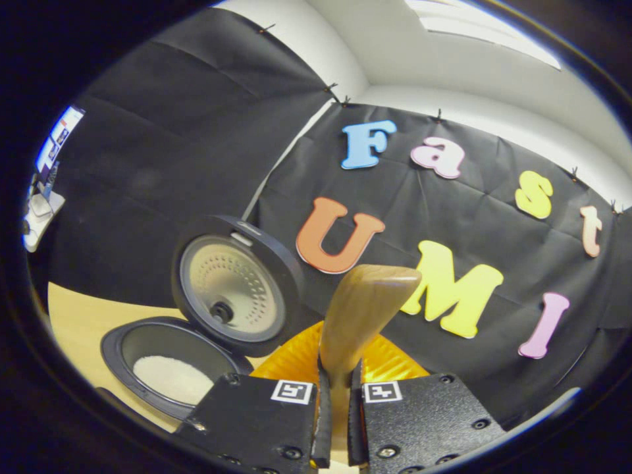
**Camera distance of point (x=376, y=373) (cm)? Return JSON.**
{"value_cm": 7.9}

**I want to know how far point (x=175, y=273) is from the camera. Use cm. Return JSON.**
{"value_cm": 34.7}

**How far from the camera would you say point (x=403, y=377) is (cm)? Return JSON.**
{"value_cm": 7.3}

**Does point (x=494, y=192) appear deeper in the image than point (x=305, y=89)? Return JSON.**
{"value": false}

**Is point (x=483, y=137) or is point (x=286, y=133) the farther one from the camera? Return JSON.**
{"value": "point (x=286, y=133)"}

